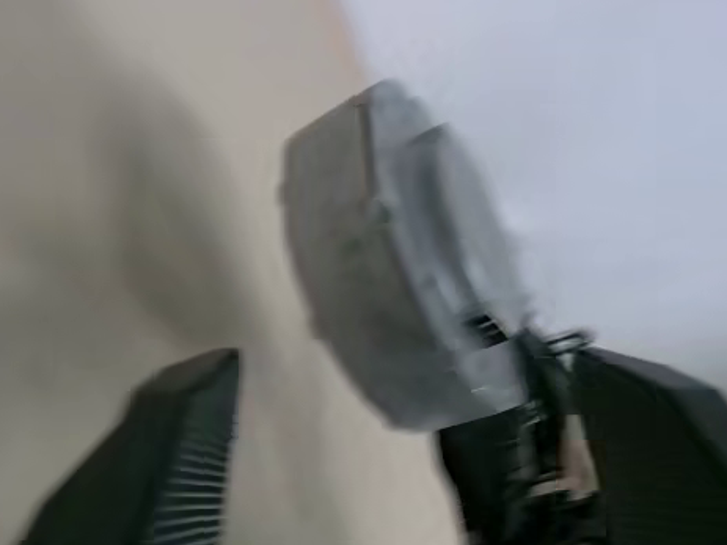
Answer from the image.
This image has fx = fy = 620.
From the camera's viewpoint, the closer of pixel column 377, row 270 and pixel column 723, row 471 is pixel column 723, row 471.
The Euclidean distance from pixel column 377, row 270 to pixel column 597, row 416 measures 1.6 inches.
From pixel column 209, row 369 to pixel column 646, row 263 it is 35.3 inches.
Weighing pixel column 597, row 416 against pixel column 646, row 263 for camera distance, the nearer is pixel column 597, row 416.
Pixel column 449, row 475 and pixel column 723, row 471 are 5.6 inches apart.
